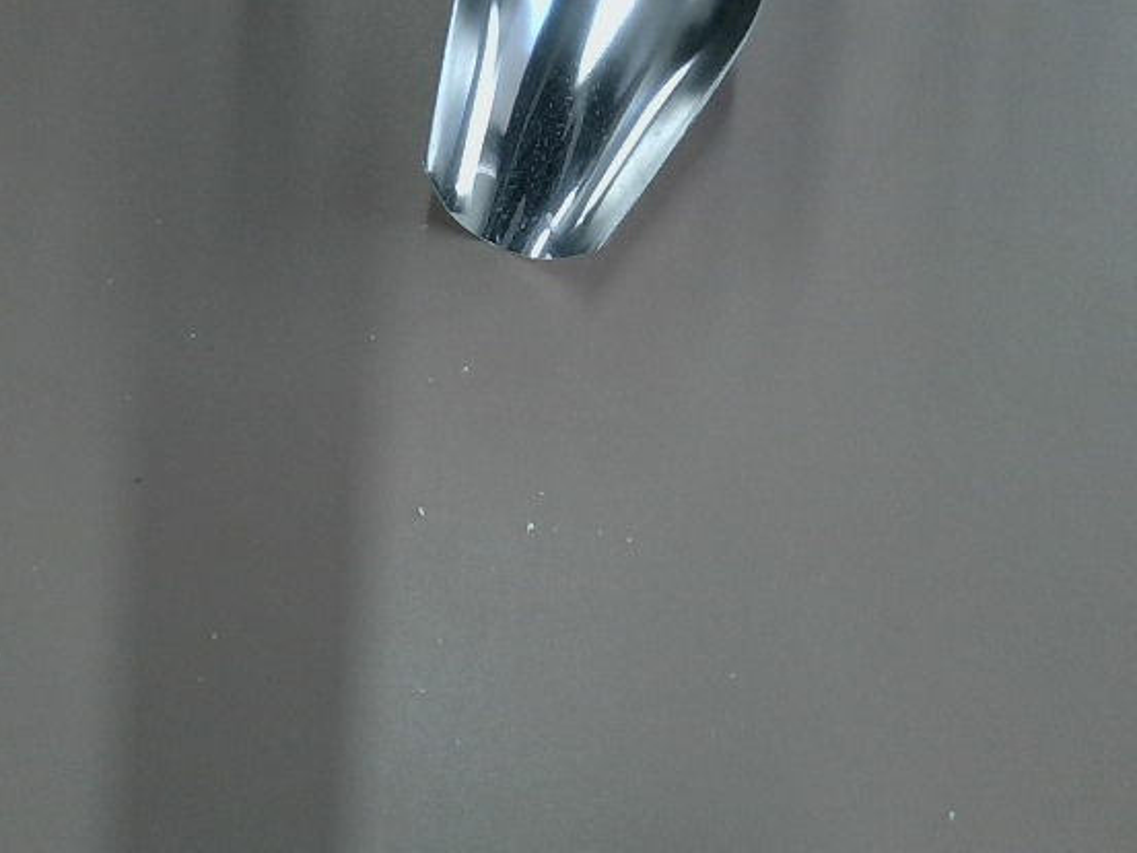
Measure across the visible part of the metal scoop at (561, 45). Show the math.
Actual size ≈ 9.1 cm
Endpoints: (452, 23), (721, 77)
Size in pixels = √((721 − 452)² + (77 − 23)²) = 274 px
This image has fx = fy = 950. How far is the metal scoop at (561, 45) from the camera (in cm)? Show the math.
Distance = focal length × actual size ÷ size in pixels = 950 × 9.1 ÷ 274 = 31.6 cm
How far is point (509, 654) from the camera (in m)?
0.353
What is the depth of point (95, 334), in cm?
35.1
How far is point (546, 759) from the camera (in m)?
0.355
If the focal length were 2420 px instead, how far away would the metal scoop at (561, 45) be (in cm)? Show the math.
Distance = focal length × actual size ÷ size in pixels = 2420 × 9.1 ÷ 274 = 80.4 cm
